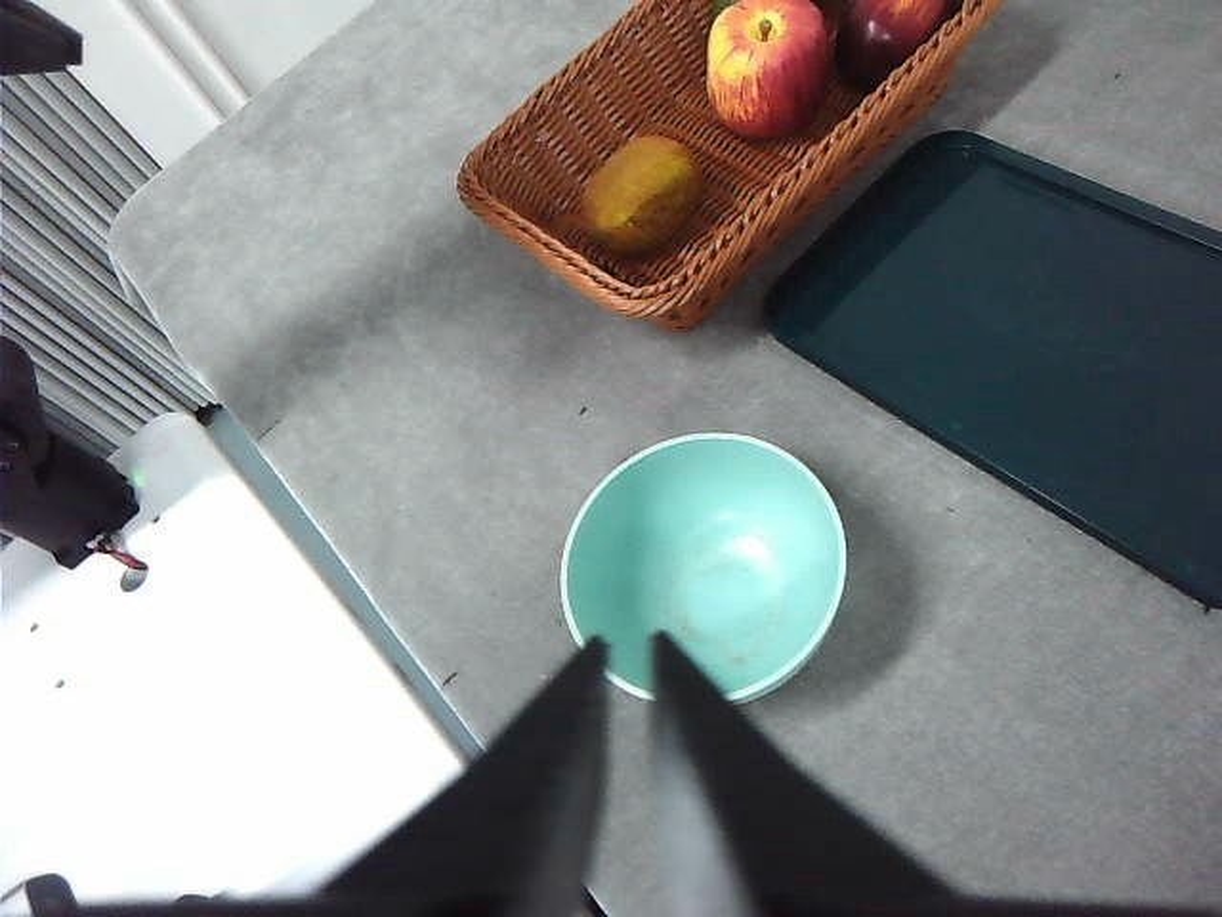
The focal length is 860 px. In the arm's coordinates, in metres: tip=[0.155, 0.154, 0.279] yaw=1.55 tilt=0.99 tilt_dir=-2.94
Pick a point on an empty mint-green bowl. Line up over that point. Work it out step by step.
Empty mint-green bowl: pixel (703, 564)
Where the gripper would land: (844, 894)
Offset right in the picture ~ -0.046 m
Offset up in the picture ~ 0.140 m
Picture right, in the arm's axes = (cos(yaw), sin(yaw)) = (cos(1.55), sin(1.55)) = (0.021, 1.000)
Picture up, in the arm's axes = (-sin(yaw), cos(yaw)) = (-1.000, 0.021)
Move = offset right * picture right + offset up * picture up = -0.046 * (0.021, 1.000) + 0.140 * (-1.000, 0.021) = (-0.141, -0.043) m
Goal = tip + move = (0.155, 0.154) + (-0.141, -0.043) = (0.014, 0.111) m
Distance to move = sqrt((-0.141)**2 + (-0.043)**2) = 0.147 m
Already lined up (within 0.02 m)? 0.147 >= 0.02, so no
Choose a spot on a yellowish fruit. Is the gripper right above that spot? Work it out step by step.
Yellowish fruit: pixel (640, 191)
Where the gripper would land: (844, 894)
Offset right in the picture ~ -0.056 m
Offset up in the picture ~ 0.335 m
Picture right, in the arm's axes = (cos(yaw), sin(yaw)) = (cos(1.55), sin(1.55)) = (0.021, 1.000)
Picture up, in the arm's axes = (-sin(yaw), cos(yaw)) = (-1.000, 0.021)
Move = offset right * picture right + offset up * picture up = -0.056 * (0.021, 1.000) + 0.335 * (-1.000, 0.021) = (-0.336, -0.049) m
Goal = tip + move = (0.155, 0.154) + (-0.336, -0.049) = (-0.181, 0.105) m
Distance to move = sqrt((-0.336)**2 + (-0.049)**2) = 0.340 m
Lined up (within 0.02 m)? 0.340 >= 0.02, so no
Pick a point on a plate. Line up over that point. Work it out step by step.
Plate: pixel (1033, 325)
Where the gripper would land: (844, 894)
Offset right in the picture ~ 0.123 m
Offset up in the picture ~ 0.240 m
Picture right, in the arm's axes = (cos(yaw), sin(yaw)) = (cos(1.55), sin(1.55)) = (0.021, 1.000)
Picture up, in the arm's axes = (-sin(yaw), cos(yaw)) = (-1.000, 0.021)
Move = offset right * picture right + offset up * picture up = 0.123 * (0.021, 1.000) + 0.240 * (-1.000, 0.021) = (-0.237, 0.128) m
Goal = tip + move = (0.155, 0.154) + (-0.237, 0.128) = (-0.082, 0.282) m
Distance to move = sqrt((-0.237)**2 + 0.128**2) = 0.269 m
Already lined up (within 0.02 m)? 0.269 >= 0.02, so no
